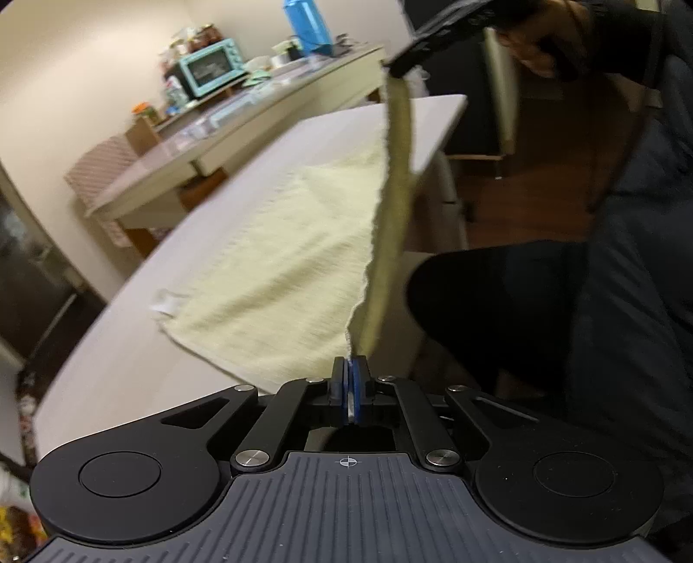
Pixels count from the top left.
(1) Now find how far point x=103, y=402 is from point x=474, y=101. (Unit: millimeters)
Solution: 1444 millimeters
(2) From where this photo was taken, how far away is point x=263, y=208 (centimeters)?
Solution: 39.0 centimeters
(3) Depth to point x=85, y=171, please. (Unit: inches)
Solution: 48.5 inches
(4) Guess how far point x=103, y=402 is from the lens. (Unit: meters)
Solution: 0.247 meters
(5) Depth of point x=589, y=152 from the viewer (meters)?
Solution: 1.269 meters
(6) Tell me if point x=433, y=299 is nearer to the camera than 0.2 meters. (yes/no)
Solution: no
